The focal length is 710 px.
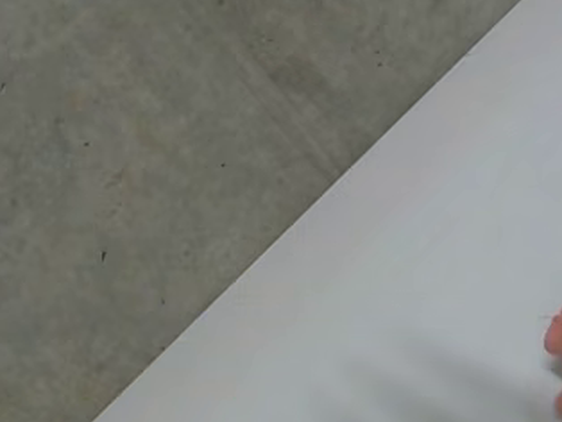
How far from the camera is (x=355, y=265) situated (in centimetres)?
50.6

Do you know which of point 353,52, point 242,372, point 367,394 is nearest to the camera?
point 367,394

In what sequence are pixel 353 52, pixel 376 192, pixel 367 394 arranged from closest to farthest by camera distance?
pixel 367 394 → pixel 376 192 → pixel 353 52

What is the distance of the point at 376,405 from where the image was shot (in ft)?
1.193

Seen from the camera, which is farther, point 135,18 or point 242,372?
point 135,18

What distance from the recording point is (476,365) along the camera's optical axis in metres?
0.330

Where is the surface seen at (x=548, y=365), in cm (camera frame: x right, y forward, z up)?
(11.5, 29.8, -6.6)

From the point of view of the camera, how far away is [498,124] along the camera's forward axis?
1.706 feet

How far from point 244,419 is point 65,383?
0.808 ft

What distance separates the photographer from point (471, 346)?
1.125 feet

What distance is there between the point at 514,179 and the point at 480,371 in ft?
0.508

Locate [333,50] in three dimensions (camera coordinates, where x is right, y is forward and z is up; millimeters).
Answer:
(52, 686, 159)

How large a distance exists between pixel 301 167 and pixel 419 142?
12.7 cm

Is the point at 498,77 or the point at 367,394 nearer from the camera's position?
the point at 367,394

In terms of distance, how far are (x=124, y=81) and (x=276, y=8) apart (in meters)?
0.159

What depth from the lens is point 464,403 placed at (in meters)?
0.316

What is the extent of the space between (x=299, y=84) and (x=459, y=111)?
161 mm

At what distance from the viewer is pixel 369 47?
2.291 ft

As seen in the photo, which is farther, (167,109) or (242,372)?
(167,109)

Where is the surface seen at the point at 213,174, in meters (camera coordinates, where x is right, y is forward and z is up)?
(-0.061, 0.659, 0.035)

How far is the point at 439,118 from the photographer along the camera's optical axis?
2.049 feet

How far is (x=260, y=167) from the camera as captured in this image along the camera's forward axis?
67.3 cm

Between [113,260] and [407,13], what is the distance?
377mm
